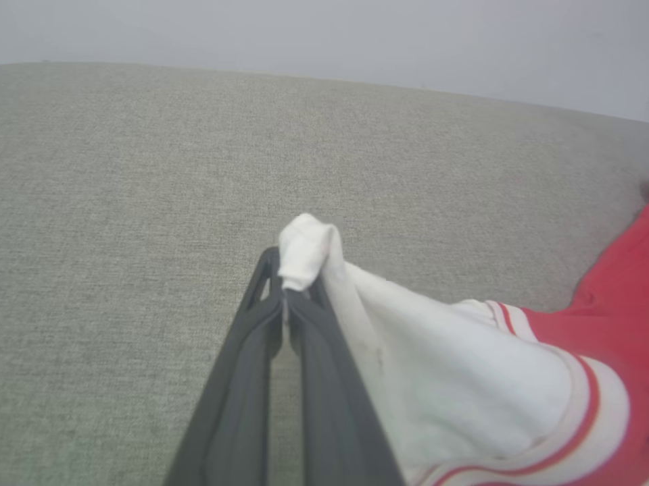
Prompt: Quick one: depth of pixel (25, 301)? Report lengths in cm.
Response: approximately 15 cm

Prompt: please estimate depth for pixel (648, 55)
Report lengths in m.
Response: approximately 0.60 m

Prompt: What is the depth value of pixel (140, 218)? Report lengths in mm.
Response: approximately 191 mm

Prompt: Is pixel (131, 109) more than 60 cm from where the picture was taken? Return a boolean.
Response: false

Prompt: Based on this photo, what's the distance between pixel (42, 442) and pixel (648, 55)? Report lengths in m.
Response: approximately 0.95 m

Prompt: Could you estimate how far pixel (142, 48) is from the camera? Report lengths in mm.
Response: approximately 497 mm

